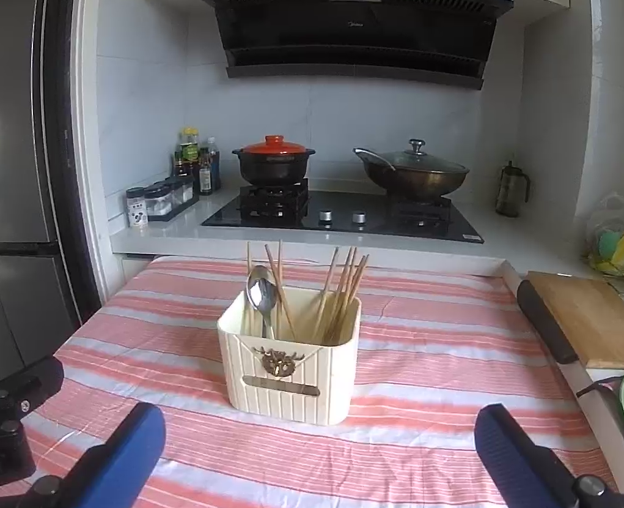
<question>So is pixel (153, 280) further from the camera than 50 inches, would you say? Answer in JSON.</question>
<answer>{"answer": false}</answer>
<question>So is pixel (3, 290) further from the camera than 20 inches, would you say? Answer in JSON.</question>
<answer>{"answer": true}</answer>
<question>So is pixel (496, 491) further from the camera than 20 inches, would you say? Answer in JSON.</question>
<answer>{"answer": false}</answer>
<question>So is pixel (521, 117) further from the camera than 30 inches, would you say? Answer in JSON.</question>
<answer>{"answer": true}</answer>
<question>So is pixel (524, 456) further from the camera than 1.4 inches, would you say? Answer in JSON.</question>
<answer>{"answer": true}</answer>
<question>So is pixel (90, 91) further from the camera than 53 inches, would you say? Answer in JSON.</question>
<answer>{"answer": false}</answer>
